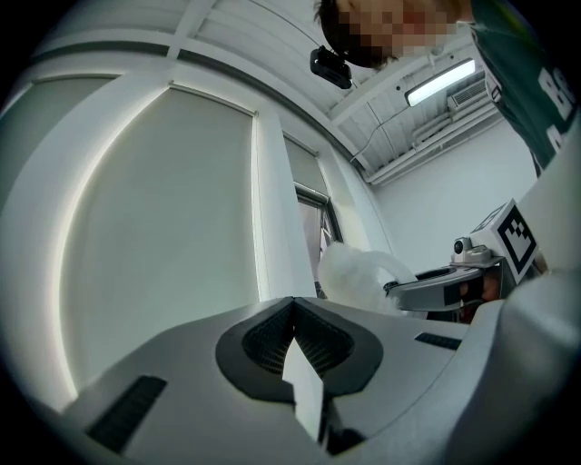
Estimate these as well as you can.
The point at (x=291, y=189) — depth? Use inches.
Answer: 22.9 in.
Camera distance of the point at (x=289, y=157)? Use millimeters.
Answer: 1068 mm.
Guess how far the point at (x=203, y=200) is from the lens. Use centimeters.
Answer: 50.1 cm.
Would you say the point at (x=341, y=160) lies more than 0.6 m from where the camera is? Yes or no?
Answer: Yes.
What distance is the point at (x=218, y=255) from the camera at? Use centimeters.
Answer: 47.1 cm.
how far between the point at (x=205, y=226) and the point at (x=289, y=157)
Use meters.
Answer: 0.905 m.
